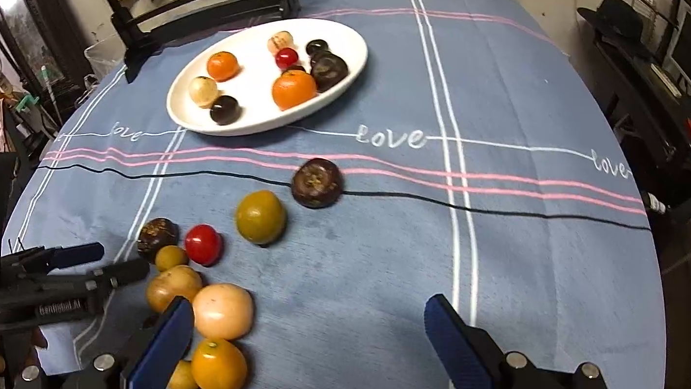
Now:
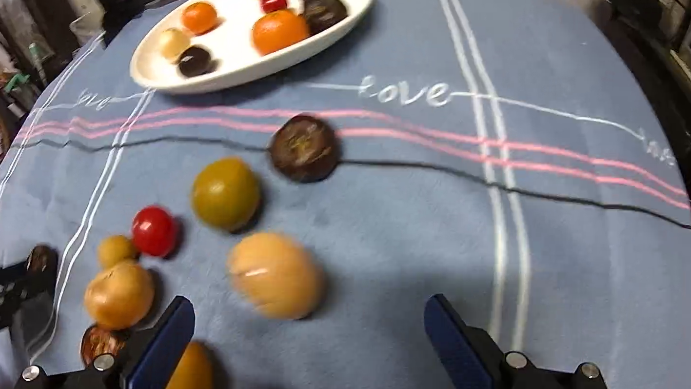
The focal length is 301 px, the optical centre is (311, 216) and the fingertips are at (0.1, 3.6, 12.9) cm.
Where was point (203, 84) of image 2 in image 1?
[234, 130]
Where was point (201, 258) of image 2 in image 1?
[240, 265]
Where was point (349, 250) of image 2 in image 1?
[350, 256]
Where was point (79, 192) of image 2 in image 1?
[123, 212]
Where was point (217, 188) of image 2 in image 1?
[255, 212]
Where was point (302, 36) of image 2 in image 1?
[313, 94]
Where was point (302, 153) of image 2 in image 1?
[315, 187]
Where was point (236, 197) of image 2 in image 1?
[268, 219]
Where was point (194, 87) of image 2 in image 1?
[226, 132]
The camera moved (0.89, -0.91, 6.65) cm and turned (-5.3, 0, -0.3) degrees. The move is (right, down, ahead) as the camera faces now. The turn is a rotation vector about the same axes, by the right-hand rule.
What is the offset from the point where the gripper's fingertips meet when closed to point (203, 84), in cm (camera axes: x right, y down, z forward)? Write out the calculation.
Match in image 1: (234, 130)
Lens distortion: too large to triangulate
Depth by eye: about 19.8 cm
Right of the camera: about -8.0 cm
Down from the camera: about -9.8 cm
Offset = (right, down, depth) - fingertips = (-8.0, -9.8, 19.8) - (0.1, 3.6, 12.9) = (-8.1, -13.4, 6.9) cm
Would the fingertips close on that exact spot? no
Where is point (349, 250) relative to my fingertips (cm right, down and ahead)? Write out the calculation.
Match in image 1: (350, 256)
Lens distortion: small
Without the rotation = (350, 256) rotated by (5.3, 0, 0.3) degrees = (350, 228)
Shift in y = 228 - 250 = -22 px
Pixels from centre = 228 - 216 = 12 px
Depth = (focal length * move down - pixels from centre * move ahead) / shift = (301 * (-0.91) - 12 * 6.65) / (-22) = (-273.91 - 79.8) / (-22) = -353.71 / (-22) = 16.1 cm
Right of the camera = (x - centre x) * depth / focal length = (349 - 311) * 16.1 / 301 = 2.0 cm
Down from the camera = (y - centre y) * depth / focal length = (250 - 216) * 16.1 / 301 = 1.8 cm
Offset = (right, down, depth) - fingertips = (2.0, 1.8, 16.1) - (0.1, 3.6, 12.9) = (1.9, -1.8, 3.2) cm
Would the fingertips close on that exact spot? no
